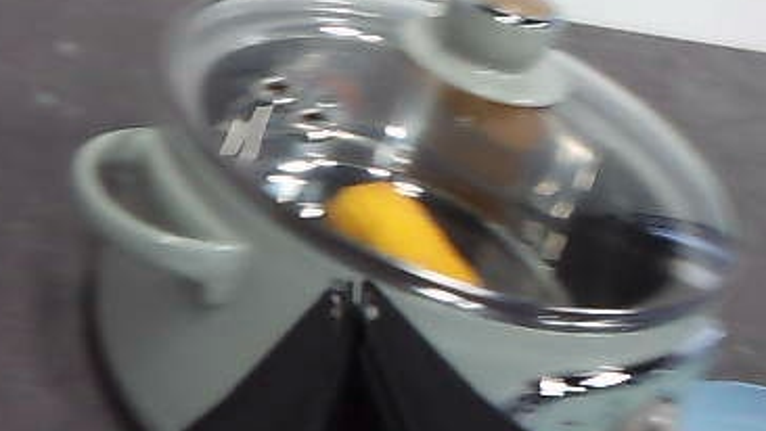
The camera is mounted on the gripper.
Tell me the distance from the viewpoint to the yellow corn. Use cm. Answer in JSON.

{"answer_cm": 39.9}

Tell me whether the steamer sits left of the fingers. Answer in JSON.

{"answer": true}

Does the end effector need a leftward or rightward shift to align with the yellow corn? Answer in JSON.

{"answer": "right"}

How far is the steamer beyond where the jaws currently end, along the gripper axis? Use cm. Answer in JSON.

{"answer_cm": 15.8}

